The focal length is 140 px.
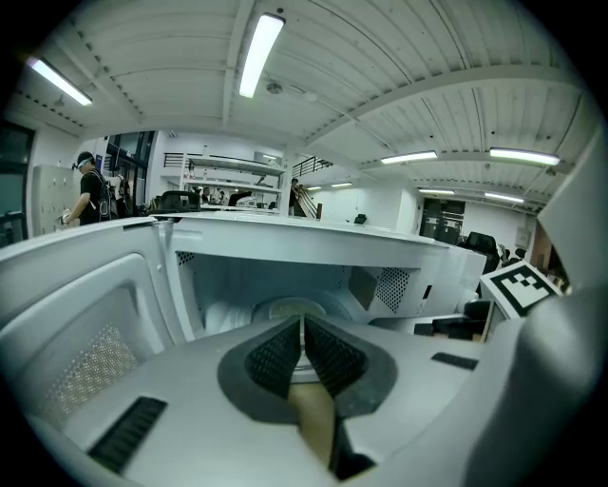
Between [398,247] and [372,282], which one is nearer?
[398,247]

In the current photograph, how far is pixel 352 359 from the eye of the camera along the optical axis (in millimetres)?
58

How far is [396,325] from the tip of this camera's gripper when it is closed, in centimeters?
9.2

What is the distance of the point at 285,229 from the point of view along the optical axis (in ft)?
0.394

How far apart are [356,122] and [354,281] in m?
2.744

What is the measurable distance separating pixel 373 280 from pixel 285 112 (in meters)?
3.111

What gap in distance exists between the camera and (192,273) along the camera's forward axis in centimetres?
14.7

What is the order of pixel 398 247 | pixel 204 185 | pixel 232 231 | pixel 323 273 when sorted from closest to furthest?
pixel 232 231
pixel 398 247
pixel 323 273
pixel 204 185

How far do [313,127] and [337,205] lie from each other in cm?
362.3

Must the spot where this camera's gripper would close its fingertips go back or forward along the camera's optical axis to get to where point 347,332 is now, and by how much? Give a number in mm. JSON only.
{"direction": "back", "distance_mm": 38}

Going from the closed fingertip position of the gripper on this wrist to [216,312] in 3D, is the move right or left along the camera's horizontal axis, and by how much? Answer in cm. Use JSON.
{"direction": "left", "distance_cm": 17.3}

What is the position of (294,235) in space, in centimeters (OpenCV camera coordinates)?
(-0.7, -0.7, 12.2)

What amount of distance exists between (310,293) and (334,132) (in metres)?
3.153

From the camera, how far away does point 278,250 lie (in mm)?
124

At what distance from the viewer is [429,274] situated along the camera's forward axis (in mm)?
155

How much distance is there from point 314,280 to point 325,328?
332 mm

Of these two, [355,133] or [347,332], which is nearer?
[347,332]

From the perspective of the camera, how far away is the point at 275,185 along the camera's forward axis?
10.726ft

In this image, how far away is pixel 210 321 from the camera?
20.5 cm

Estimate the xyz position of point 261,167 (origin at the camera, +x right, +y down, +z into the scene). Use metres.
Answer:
(-0.797, -1.451, 2.518)

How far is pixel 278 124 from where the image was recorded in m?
2.485

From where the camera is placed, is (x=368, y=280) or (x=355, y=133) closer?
(x=368, y=280)

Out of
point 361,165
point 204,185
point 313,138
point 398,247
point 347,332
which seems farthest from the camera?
point 361,165

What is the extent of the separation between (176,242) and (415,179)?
594.0 centimetres

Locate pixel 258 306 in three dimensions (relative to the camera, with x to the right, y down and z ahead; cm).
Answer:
(-10.3, 14.8, 31.0)

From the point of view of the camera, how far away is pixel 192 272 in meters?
0.147

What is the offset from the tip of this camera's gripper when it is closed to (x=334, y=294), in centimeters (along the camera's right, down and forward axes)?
(8.3, 9.4, 28.6)
